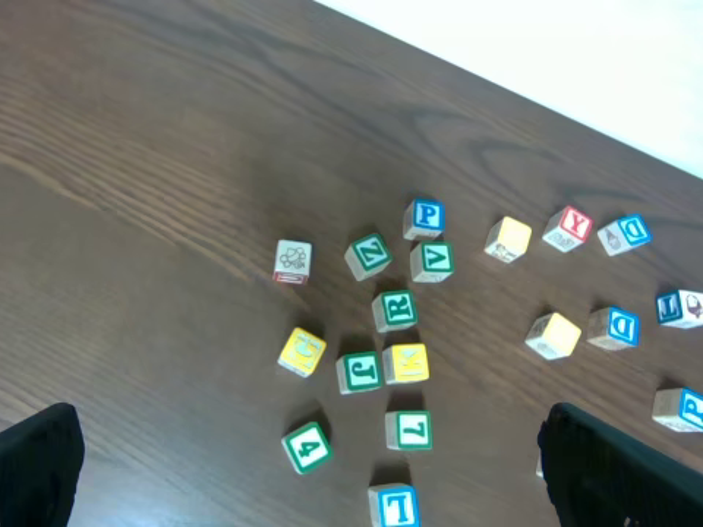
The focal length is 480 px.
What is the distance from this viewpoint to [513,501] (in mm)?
422

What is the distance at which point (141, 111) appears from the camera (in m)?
0.469

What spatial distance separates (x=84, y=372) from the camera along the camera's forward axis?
1.237 ft

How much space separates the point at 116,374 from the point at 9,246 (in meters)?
0.154

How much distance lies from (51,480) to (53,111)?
1.577ft

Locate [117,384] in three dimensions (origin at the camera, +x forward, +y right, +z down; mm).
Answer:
(380, -195, 101)

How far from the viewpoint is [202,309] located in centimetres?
41.7

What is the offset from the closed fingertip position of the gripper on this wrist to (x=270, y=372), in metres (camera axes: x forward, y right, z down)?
(0.318, -0.062, 0.062)

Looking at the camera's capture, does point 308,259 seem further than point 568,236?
No

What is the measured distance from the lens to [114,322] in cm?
39.6

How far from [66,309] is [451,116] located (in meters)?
0.446

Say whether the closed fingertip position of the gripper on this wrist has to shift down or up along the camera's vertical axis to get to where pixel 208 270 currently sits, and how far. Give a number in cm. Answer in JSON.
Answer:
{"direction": "up", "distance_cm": 2.8}

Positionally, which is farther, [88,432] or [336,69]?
[336,69]

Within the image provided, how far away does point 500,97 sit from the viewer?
578mm

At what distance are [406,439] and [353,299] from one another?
0.435 feet

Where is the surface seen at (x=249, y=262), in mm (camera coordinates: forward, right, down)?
(441, -96, -1)

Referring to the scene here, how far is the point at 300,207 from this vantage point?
47.2 cm

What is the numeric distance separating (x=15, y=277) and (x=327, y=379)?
289 mm

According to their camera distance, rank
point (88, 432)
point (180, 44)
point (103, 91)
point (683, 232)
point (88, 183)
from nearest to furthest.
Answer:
1. point (88, 432)
2. point (88, 183)
3. point (103, 91)
4. point (180, 44)
5. point (683, 232)

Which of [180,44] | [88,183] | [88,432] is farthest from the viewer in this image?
[180,44]

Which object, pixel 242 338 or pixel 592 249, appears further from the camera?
pixel 592 249

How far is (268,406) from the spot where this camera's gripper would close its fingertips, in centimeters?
32.6

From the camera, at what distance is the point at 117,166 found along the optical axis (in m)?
0.444

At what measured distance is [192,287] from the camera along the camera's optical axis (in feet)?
1.383

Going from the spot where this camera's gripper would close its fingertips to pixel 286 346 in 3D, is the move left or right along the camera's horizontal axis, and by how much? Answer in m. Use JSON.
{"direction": "left", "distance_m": 0.045}

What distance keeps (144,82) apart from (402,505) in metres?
0.471

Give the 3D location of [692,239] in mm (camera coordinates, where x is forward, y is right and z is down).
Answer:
(565, 379, -27)
